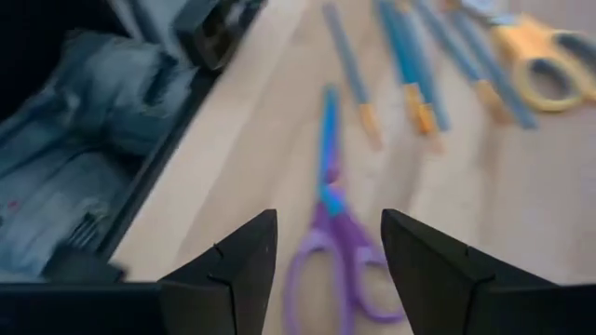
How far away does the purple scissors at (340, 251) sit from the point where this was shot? I'd say 0.188 m.
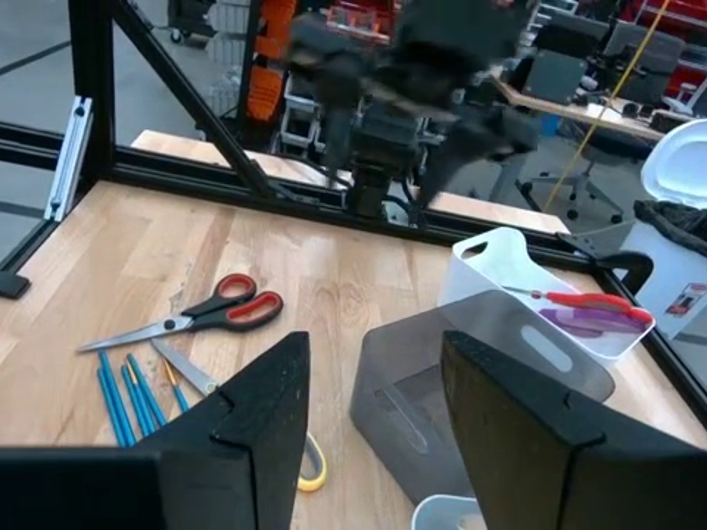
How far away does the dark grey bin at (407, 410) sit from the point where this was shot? I'd say 0.357 m.
